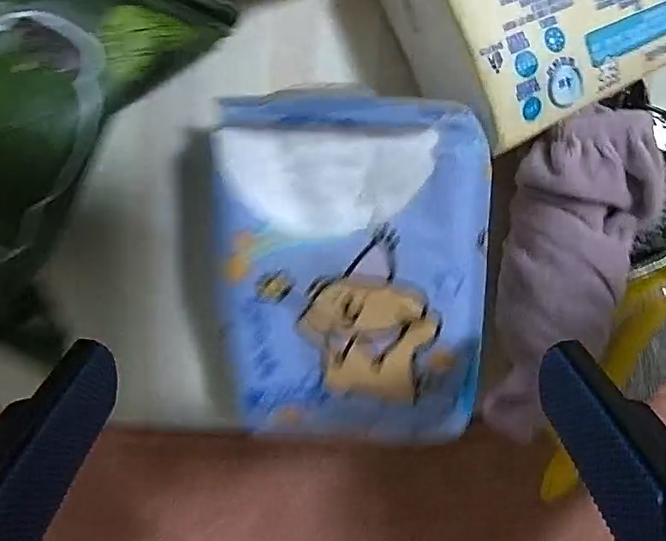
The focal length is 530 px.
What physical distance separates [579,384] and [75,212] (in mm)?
150

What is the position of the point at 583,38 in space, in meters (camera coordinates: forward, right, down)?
(0.124, 0.071, -0.062)

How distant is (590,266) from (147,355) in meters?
0.15

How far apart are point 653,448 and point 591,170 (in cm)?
8.9

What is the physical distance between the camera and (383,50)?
0.15 m

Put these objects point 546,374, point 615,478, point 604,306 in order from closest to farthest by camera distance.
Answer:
point 615,478 < point 546,374 < point 604,306

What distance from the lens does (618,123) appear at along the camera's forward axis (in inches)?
5.33

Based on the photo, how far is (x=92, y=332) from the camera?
0.17 m

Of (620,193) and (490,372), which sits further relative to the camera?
(490,372)

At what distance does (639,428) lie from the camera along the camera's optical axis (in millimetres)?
79

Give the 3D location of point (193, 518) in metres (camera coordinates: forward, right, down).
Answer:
(0.199, -0.058, 0.107)

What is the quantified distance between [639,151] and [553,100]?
0.04 meters

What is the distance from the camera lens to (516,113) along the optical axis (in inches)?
4.94

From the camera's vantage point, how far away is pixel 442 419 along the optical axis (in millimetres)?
147

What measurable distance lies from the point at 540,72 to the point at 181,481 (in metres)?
0.19

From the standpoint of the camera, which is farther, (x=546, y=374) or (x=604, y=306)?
(x=604, y=306)

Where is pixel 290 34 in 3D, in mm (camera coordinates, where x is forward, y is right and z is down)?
(149, -13, -72)

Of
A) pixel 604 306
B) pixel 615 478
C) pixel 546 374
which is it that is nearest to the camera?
pixel 615 478

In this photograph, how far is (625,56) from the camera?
128 mm

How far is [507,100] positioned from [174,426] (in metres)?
0.16

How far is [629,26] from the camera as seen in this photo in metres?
0.13

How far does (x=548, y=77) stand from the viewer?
12.5 cm
